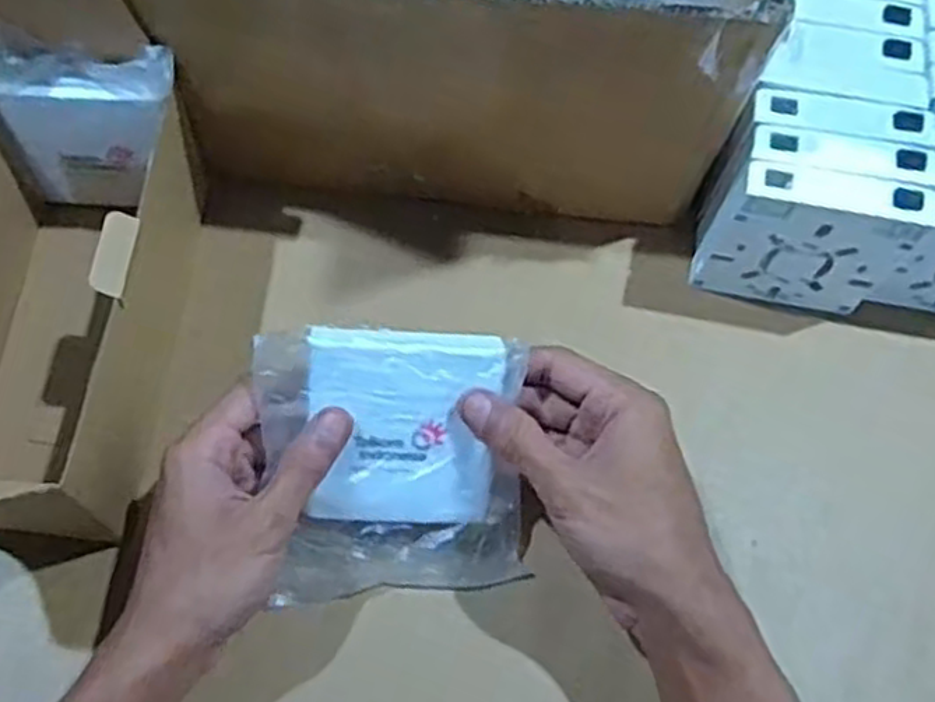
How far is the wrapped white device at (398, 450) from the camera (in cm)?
41.8
